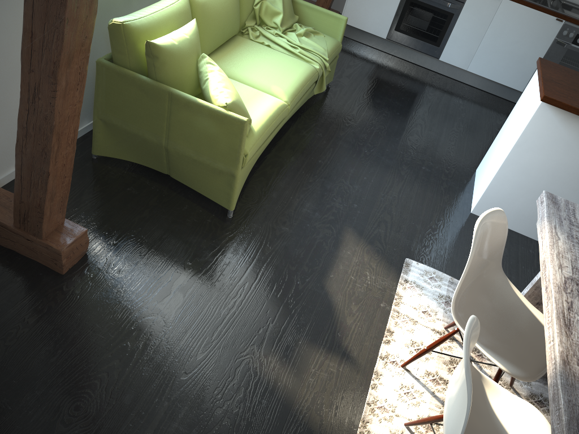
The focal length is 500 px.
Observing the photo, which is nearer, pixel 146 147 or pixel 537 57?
pixel 146 147

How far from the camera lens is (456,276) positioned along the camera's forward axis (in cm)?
289

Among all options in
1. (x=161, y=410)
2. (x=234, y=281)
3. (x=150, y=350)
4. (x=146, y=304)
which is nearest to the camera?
(x=161, y=410)

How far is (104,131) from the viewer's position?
9.09 feet

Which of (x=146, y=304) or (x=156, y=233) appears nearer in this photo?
(x=146, y=304)

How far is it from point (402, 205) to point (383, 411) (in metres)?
1.51

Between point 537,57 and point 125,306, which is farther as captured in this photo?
point 537,57

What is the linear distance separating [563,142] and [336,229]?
1.44 meters

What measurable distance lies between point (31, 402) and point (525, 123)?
9.58 ft

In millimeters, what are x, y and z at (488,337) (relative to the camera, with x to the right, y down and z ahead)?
(803, 486, 2020)

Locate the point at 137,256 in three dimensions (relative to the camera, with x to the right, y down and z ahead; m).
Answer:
(-0.73, 0.19, 2.42)

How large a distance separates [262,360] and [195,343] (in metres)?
0.30

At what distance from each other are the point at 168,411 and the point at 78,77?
125 centimetres

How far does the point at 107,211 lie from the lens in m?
2.59

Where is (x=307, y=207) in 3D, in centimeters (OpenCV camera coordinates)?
(11, -6, 303)

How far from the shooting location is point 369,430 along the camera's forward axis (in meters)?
2.03

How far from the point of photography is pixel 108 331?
2078mm

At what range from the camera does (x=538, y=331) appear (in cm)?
210

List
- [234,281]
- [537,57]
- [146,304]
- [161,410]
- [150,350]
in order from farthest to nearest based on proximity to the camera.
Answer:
[537,57] > [234,281] > [146,304] > [150,350] > [161,410]

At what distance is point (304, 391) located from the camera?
2.09 meters

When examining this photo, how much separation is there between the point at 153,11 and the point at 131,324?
1.62m

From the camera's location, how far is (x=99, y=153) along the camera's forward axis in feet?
9.38

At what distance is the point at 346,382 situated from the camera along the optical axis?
85.7 inches
